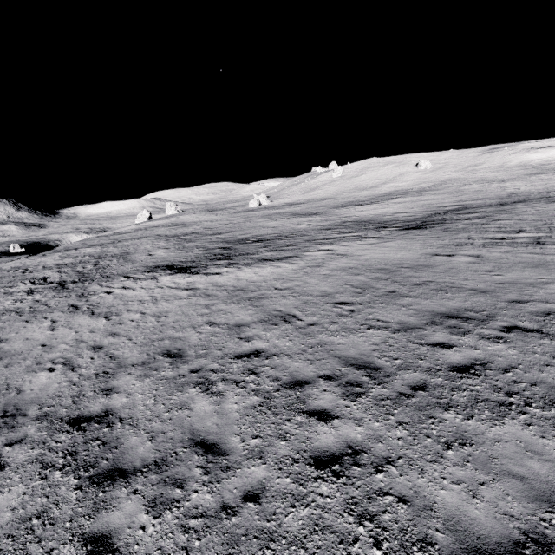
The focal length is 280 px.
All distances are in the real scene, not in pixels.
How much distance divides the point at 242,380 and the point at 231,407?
3.10 ft

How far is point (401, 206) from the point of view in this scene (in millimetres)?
38188

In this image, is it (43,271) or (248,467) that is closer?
(248,467)

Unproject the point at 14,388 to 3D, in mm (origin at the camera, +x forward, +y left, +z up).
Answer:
(8375, 7943, -3337)

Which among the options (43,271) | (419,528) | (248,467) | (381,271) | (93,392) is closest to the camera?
(419,528)

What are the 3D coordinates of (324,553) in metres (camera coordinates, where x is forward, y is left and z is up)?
(3.66, -0.62, -3.65)

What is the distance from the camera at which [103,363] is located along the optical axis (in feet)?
29.7

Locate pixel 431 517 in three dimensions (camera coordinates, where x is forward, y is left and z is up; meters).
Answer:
(3.89, -2.16, -3.36)

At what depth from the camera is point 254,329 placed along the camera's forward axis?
9.94 metres

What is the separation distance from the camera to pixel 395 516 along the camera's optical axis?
396 centimetres

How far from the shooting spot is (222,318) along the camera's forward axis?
11234 millimetres

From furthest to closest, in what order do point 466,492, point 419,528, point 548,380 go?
point 548,380
point 466,492
point 419,528

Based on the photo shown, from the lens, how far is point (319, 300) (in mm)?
11688

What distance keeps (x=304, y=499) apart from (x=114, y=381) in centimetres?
635

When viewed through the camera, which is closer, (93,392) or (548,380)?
(548,380)

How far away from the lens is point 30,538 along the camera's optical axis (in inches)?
170

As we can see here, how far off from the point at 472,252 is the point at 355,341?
11.2 m

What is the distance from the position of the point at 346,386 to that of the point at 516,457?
308 cm

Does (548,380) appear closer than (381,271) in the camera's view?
Yes

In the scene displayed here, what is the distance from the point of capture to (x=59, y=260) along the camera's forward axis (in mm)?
31969

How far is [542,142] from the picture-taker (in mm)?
67062

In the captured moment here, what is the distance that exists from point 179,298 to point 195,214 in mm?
62753

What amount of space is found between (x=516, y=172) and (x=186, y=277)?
210 ft
